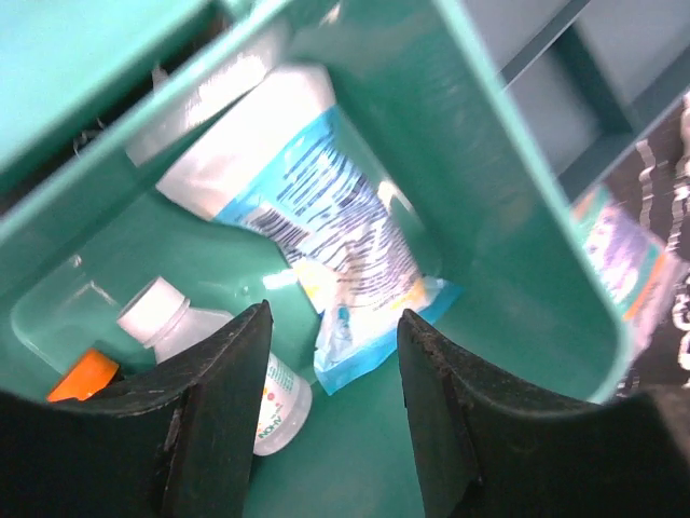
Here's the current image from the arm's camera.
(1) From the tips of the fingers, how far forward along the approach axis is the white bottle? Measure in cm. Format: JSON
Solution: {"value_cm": 2.0}
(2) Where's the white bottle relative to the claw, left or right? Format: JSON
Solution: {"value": "left"}
